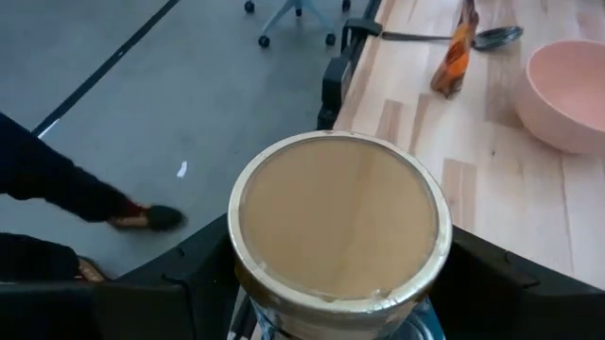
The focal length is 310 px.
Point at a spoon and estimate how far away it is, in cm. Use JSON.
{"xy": [492, 38], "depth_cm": 46.3}
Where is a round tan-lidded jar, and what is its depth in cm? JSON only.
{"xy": [341, 222], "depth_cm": 8.2}
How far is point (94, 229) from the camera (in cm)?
122.4
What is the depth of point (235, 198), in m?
0.085
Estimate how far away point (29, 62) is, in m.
1.792
